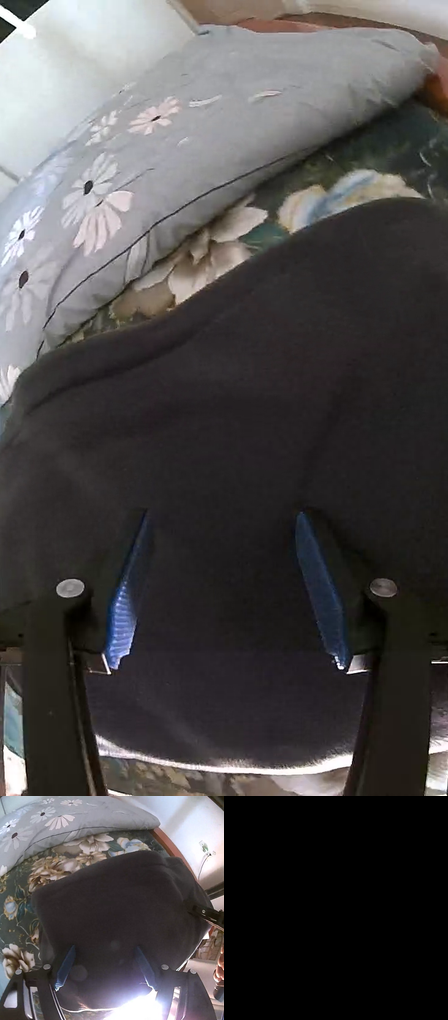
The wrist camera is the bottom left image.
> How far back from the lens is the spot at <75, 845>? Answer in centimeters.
That's 30.6 cm.
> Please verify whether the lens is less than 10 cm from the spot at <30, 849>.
Nope.
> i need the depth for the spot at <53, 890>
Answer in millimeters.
132 mm or so.
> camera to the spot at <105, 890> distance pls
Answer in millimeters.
Around 138 mm.
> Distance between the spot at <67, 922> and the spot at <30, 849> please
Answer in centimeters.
I'd say 35.9 cm.
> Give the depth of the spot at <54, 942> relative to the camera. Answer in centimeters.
Its depth is about 10.6 cm.
